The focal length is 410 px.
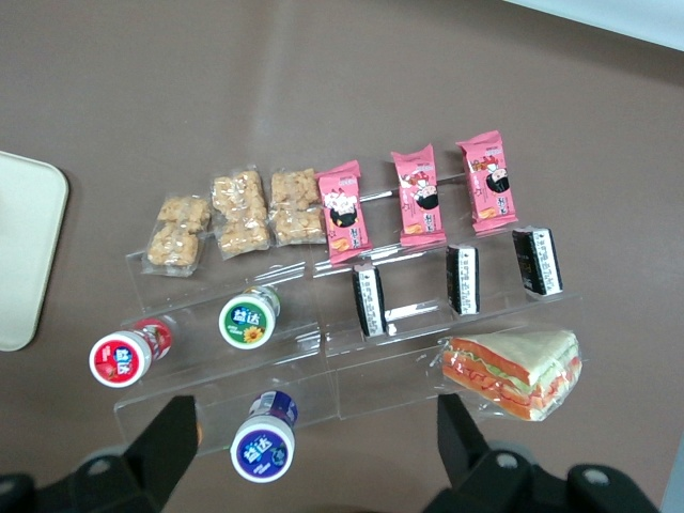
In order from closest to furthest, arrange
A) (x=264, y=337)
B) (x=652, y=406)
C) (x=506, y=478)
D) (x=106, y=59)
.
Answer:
1. (x=506, y=478)
2. (x=264, y=337)
3. (x=106, y=59)
4. (x=652, y=406)

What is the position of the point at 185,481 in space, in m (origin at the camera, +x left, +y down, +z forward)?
(0.236, 0.328, 0.597)

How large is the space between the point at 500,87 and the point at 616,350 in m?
0.424

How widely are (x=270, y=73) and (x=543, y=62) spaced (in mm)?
387

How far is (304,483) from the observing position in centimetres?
60.4

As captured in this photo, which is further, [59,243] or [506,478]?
[59,243]

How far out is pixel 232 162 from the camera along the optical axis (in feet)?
1.885

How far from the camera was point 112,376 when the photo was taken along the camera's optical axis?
413mm

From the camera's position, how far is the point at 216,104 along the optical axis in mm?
569

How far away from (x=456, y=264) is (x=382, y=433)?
0.991 ft

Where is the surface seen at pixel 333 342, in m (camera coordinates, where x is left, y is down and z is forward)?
(0.018, 0.123, 0.594)

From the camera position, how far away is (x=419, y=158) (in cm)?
52.3

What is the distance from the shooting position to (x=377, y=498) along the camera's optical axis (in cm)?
61.0

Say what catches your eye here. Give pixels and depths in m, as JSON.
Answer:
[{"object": "wrapped sandwich", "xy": [514, 373], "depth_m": 0.377}]

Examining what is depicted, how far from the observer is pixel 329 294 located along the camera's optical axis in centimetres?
59.0

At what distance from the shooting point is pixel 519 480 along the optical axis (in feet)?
0.291

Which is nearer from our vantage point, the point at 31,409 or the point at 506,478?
the point at 506,478

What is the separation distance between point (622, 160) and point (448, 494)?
2.192 ft
